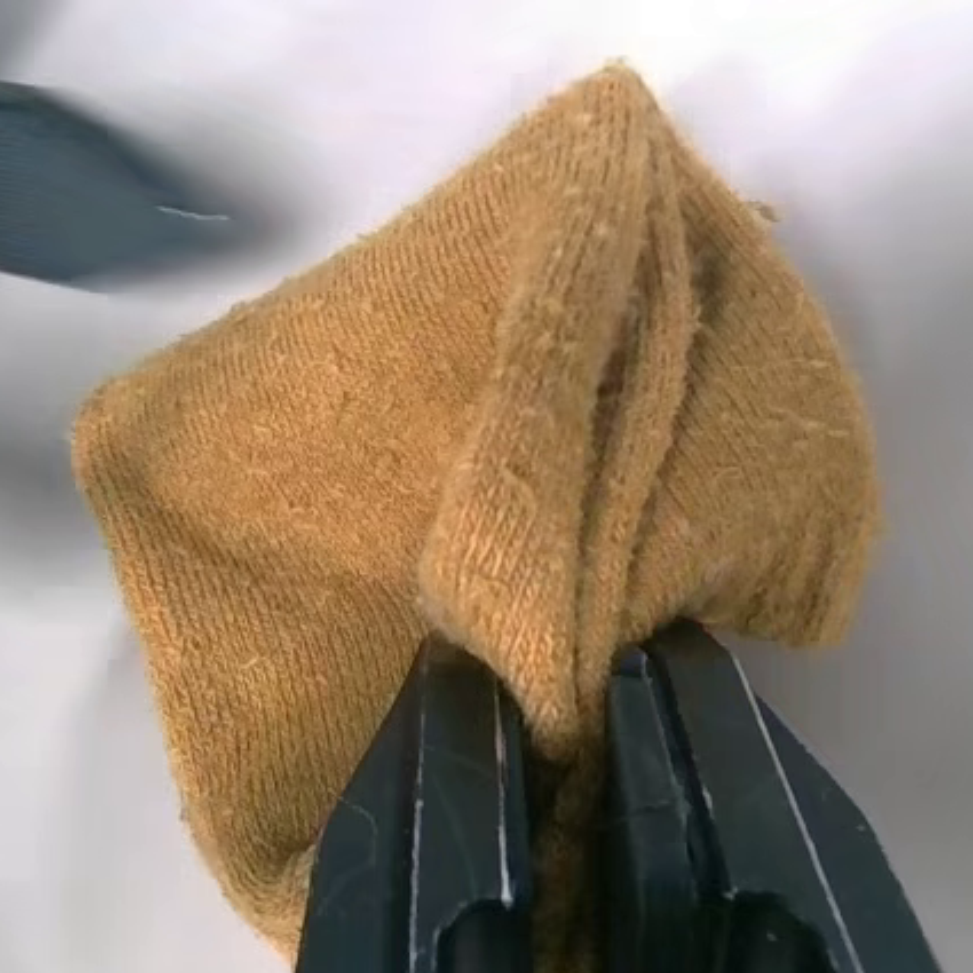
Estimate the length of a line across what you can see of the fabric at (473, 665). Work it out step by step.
Actual size ≈ 7.8 cm
Opposite edges: (196, 843), (863, 416)
Apparent size = √((863 − 196)² + (843 − 416)²) = 792 px
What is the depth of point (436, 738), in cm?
6.6
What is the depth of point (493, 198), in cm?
8.7
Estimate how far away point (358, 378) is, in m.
0.099
